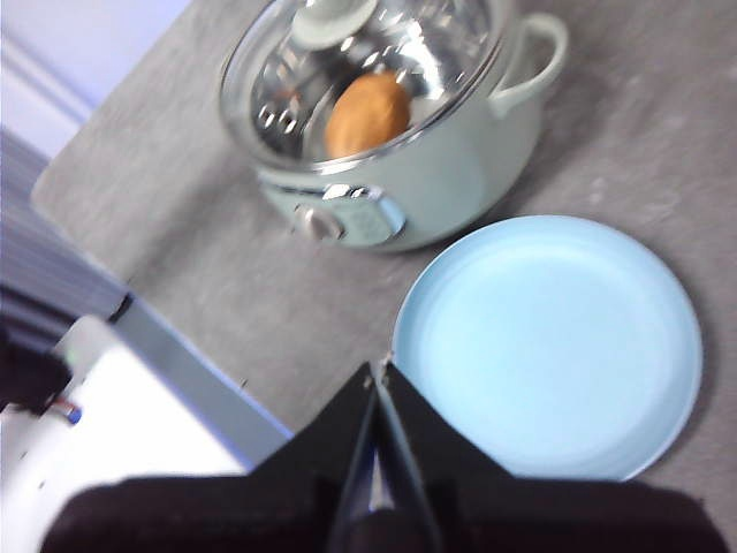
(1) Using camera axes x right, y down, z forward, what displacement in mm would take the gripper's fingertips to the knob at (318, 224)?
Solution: [-45, -65, 261]
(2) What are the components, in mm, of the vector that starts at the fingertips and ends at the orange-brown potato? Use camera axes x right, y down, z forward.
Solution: [-6, -151, 271]
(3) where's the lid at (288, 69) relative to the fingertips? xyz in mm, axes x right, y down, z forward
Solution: [-79, -208, 329]
